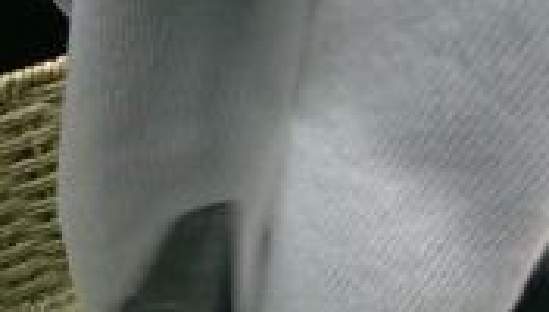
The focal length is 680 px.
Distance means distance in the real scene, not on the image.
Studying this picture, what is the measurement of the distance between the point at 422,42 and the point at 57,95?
9.60 inches

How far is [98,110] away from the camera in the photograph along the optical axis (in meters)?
0.103

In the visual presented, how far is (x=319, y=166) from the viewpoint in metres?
0.080

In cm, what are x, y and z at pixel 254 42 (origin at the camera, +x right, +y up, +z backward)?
(-0.3, 1.7, -10.3)

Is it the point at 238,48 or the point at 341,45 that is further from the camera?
the point at 238,48

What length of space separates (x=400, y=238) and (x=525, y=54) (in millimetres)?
24

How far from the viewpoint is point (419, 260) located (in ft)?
0.249

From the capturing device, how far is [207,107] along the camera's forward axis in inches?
4.19

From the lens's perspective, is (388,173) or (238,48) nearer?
(388,173)

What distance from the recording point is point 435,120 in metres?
0.074

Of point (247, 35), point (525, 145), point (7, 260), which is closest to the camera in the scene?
point (525, 145)

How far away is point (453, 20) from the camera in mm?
71

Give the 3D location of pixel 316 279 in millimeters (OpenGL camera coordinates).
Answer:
(5, -15, -80)

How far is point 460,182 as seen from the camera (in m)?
0.075

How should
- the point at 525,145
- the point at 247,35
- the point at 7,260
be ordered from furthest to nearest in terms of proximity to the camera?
the point at 7,260, the point at 247,35, the point at 525,145

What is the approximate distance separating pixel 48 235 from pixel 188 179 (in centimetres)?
23.3

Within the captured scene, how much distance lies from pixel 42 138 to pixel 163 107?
0.679 feet

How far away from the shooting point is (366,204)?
7.7 cm

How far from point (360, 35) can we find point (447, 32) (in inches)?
0.40

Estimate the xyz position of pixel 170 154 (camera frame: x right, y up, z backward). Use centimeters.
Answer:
(-1.6, 0.0, -10.5)

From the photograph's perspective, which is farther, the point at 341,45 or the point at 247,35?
the point at 247,35

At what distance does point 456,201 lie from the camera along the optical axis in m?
0.075
